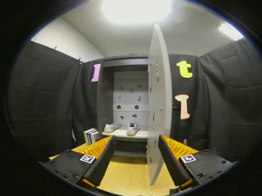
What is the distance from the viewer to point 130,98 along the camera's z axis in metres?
0.826

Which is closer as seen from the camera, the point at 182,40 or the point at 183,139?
the point at 183,139

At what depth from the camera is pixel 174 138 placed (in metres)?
0.780

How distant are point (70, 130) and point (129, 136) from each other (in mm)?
899

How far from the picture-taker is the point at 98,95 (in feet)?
1.863

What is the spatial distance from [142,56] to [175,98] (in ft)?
1.895

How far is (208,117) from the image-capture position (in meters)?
0.646

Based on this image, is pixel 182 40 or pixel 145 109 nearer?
pixel 145 109

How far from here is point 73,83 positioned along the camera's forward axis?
1.027 m

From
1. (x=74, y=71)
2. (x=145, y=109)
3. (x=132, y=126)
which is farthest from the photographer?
(x=74, y=71)

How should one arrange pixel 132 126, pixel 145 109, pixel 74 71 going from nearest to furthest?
pixel 132 126 → pixel 145 109 → pixel 74 71

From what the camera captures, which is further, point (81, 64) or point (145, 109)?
point (81, 64)

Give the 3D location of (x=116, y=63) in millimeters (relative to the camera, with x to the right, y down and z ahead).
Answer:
(-108, -281, 588)

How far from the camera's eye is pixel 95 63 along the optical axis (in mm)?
1048

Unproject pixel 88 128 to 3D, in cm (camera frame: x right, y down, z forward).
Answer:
(-52.8, 42.2, 95.6)

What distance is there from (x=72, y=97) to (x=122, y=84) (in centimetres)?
73.2

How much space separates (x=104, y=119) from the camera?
2.111 feet

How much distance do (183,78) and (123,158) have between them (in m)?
1.087

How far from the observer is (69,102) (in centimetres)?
96.2

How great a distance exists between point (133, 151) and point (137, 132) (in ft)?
0.643

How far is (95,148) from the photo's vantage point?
0.098m

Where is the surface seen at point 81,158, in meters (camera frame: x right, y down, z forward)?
(-0.057, 0.073, 0.063)

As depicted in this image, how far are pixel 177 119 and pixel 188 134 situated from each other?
0.239m
